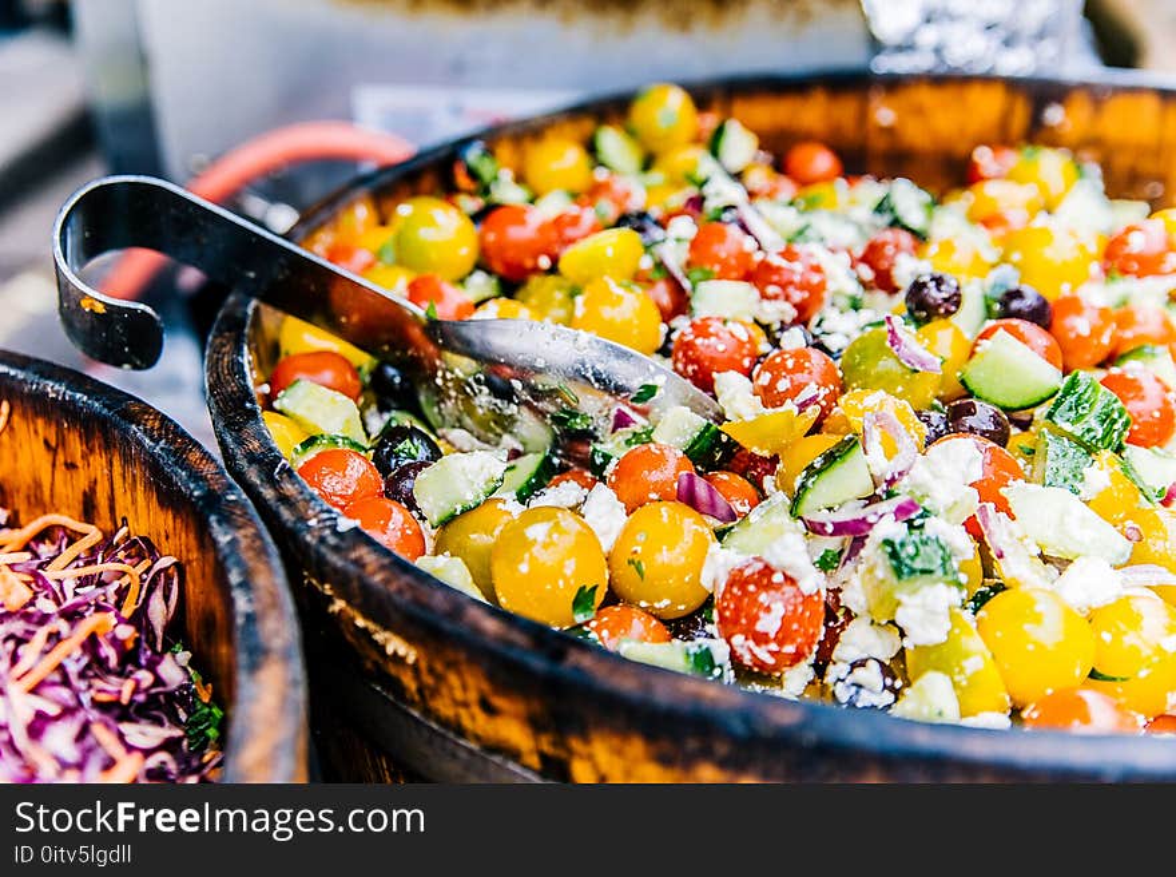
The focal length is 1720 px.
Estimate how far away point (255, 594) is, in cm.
37.0
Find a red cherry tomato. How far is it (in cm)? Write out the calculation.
Location: (1080, 713)
Endpoints: (1025, 709), (1137, 719)
Size in pixels = sqrt((1137 - 1025)^2 + (719 - 709)^2) = 112 px
True size: about 2.6 cm
Distance from the camera = focal length * true size / size in pixels = 1720 * 2.6 / 112 = 39.9 cm
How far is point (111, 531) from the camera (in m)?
0.44
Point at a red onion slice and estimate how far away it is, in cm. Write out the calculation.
Location: (861, 518)
Endpoints: (805, 526), (921, 506)
Size in pixels = sqrt((921 - 805)^2 + (526 - 506)^2) = 118 px
True size: about 2.9 cm
Distance from the camera = focal length * true size / size in pixels = 1720 * 2.9 / 118 = 42.3 cm
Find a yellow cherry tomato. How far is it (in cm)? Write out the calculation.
Location: (548, 566)
Endpoints: (500, 531), (599, 604)
Size in pixels = sqrt((599 - 500)^2 + (604 - 531)^2) = 123 px
True size: about 3.0 cm
Distance from the camera = focal length * true size / size in pixels = 1720 * 3.0 / 123 = 42.0 cm
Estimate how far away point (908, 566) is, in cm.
40.2
